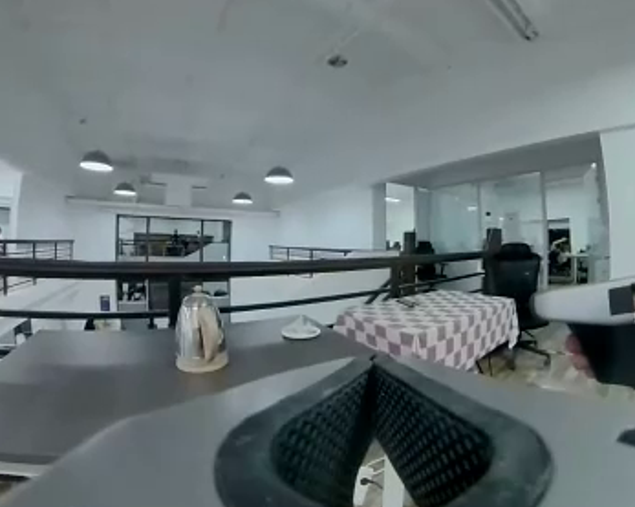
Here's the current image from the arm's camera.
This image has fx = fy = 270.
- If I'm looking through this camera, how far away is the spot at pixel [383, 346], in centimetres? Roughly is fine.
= 132
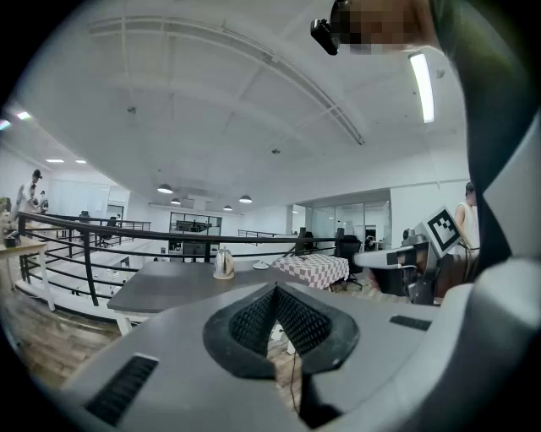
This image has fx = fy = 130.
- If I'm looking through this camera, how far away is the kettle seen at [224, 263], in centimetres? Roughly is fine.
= 88
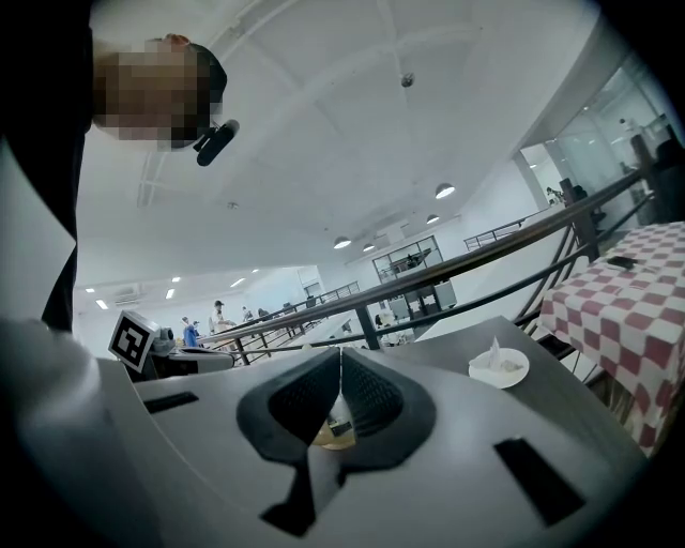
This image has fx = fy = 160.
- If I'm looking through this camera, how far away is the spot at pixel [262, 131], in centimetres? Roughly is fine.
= 189
